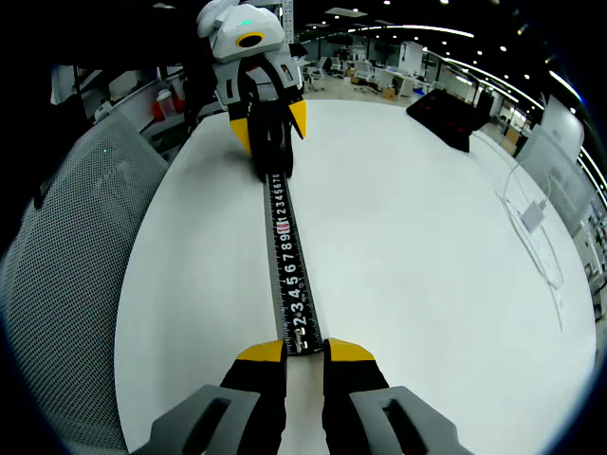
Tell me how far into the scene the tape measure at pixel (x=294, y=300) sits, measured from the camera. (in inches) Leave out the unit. 5.3
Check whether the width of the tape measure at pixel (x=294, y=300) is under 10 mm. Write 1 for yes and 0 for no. 0
